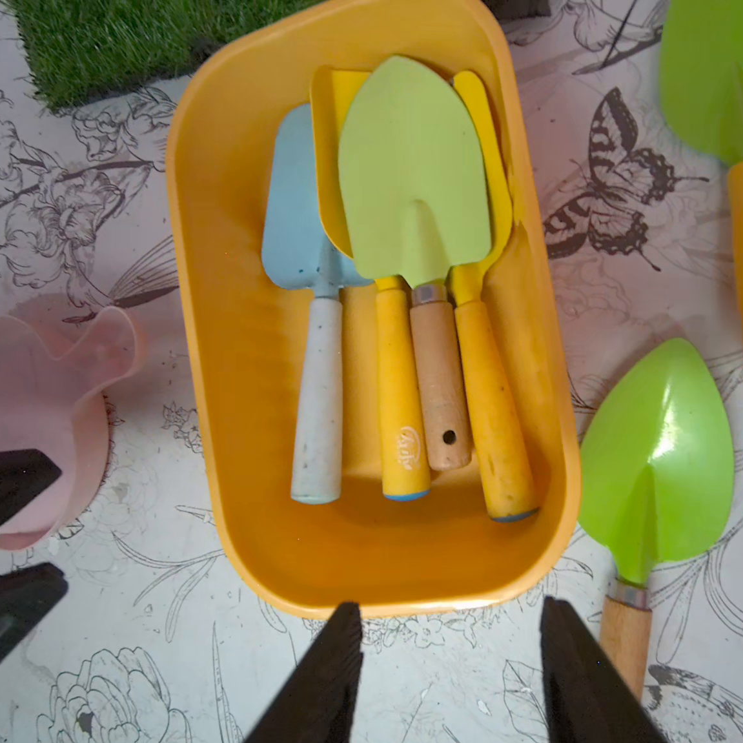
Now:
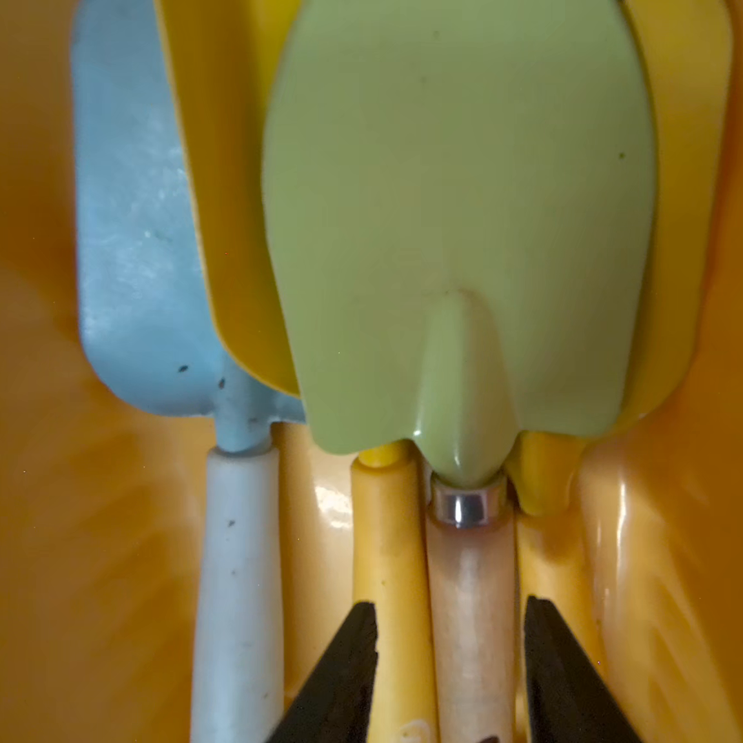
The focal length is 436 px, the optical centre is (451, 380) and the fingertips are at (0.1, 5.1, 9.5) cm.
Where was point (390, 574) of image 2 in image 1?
[392, 341]
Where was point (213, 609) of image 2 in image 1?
[309, 368]
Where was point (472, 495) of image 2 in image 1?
[426, 287]
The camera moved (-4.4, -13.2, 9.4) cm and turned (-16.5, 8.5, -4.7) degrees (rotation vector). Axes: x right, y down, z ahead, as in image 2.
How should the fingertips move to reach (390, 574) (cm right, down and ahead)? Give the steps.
In image 1: (392, 341)
Lens distortion: small
With the camera's turn undone = (392, 341) rotated by (16.5, -8.5, 4.7) degrees = (326, 195)
Shift in y = 195 − 574 = -379 px
Pixels from centre = 195 − 380 = -185 px
Depth = (focal length × move down − pixels from centre × move ahead) / shift = (436 × (-13.2) − (-185) × 9.4) / (-379) = (-5755.2 − (-1739)) / (-379) = -4016.2 / (-379) = 10.6 cm
Right of the camera ≈ -1.5 cm
Down from the camera ≈ 4.4 cm
From the fingertips = (right, down, depth) − fingertips = (-1.5, 4.4, 10.6) − (0.1, 5.1, 9.5) = (-1.6, -0.7, 1.1) cm
Is that point where the fingertips would close? maybe
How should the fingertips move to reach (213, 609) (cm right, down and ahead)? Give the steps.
In image 1: (309, 368)
Lens distortion: small
With the camera's turn undone = (309, 368) rotated by (16.5, -8.5, 4.7) degrees = (229, 216)
Shift in y = 216 − 609 = -393 px
Pixels from centre = 216 − 380 = -164 px
Depth = (focal length × move down − pixels from centre × move ahead) / shift = (436 × (-13.2) − (-164) × 9.4) / (-393) = (-5755.2 − (-1541.6)) / (-393) = -4213.6 / (-393) = 10.7 cm
Right of the camera ≈ -5.9 cm
Down from the camera ≈ 5.3 cm
From the fingertips = (right, down, depth) − fingertips = (-5.9, 5.3, 10.7) − (0.1, 5.1, 9.5) = (-6.0, 0.2, 1.2) cm
Is that point where the fingertips would close? no
